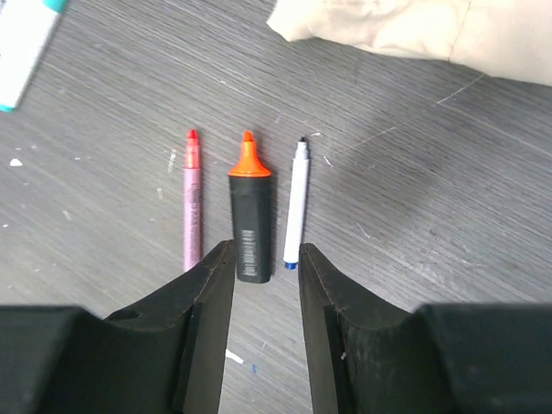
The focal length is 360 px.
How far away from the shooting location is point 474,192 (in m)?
0.20

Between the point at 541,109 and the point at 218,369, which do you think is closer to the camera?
the point at 218,369

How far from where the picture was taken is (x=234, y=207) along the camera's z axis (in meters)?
0.23

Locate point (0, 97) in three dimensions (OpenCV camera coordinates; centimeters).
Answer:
(-21.4, -8.5, 27.3)

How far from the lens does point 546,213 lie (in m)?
0.19

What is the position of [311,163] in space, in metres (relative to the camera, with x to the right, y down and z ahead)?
(0.022, -0.027, 0.223)

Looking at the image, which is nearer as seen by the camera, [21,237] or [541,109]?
[541,109]

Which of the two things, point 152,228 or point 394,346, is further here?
point 152,228

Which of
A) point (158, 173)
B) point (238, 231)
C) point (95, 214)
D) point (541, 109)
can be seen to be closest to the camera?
point (541, 109)

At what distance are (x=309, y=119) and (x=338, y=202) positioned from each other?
0.05 meters

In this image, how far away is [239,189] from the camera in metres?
0.22

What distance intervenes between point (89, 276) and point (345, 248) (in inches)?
8.56

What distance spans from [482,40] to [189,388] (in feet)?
0.59

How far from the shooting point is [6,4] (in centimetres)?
25.5

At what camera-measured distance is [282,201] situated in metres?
0.23

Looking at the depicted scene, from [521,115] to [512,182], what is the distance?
35 mm

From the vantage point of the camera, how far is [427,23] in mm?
169

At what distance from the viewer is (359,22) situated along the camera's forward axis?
17.4cm

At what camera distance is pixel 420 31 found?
17.2 cm

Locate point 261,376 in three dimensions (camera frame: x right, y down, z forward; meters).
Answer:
(-0.011, 0.129, 0.270)

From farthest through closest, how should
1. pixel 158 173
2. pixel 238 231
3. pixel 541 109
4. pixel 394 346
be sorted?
pixel 158 173 → pixel 238 231 → pixel 541 109 → pixel 394 346

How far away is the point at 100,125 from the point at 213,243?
12.3 centimetres

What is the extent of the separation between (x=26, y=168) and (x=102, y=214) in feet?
0.27
